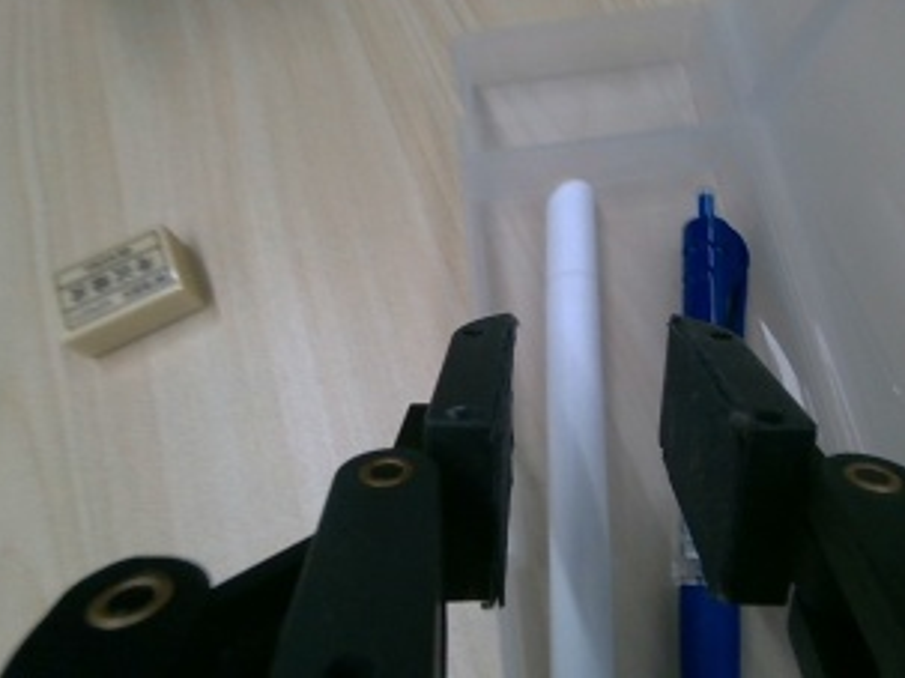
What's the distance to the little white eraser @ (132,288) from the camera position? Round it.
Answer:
Roughly 16 cm.
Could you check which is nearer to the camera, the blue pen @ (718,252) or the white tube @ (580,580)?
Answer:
The white tube.
